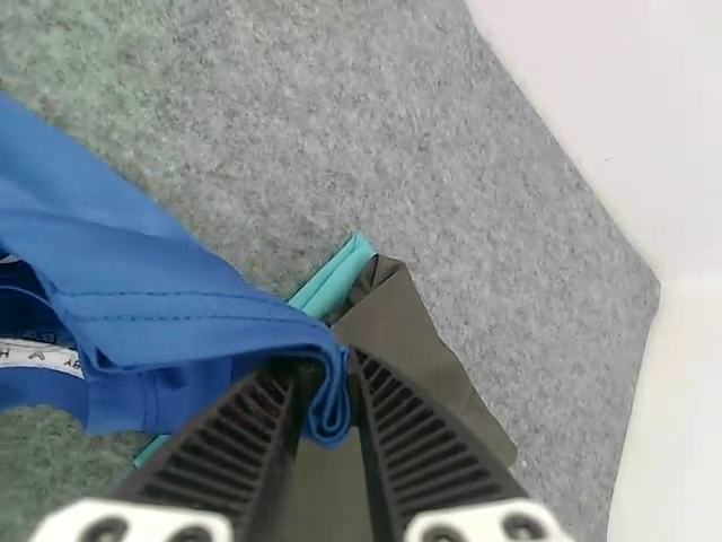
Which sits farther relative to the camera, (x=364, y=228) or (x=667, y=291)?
(x=667, y=291)

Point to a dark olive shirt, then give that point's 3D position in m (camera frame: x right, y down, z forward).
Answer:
(395,328), at (0.013, 0.033, 0.293)

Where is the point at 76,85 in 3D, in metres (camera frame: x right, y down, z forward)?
(-0.135, -0.085, 0.232)

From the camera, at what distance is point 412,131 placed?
0.36m

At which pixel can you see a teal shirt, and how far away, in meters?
(328, 283), 0.294 meters

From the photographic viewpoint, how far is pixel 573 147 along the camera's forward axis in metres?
0.48

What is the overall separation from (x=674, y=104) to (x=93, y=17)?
416 millimetres

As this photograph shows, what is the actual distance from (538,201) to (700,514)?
0.990 ft

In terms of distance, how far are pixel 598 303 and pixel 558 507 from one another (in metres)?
0.19

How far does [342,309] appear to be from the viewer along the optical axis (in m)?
0.29

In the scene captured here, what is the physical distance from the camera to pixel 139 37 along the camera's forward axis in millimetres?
252

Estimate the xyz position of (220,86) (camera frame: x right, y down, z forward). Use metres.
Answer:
(-0.082, -0.100, 0.276)

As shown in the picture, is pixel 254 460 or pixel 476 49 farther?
pixel 476 49

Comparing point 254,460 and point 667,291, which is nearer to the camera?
point 254,460

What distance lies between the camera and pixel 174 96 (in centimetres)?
26.0

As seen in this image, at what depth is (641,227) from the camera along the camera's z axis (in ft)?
1.76

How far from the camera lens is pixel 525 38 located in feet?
1.37

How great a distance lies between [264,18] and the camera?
29.7 centimetres

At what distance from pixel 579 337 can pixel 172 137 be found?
0.39 meters
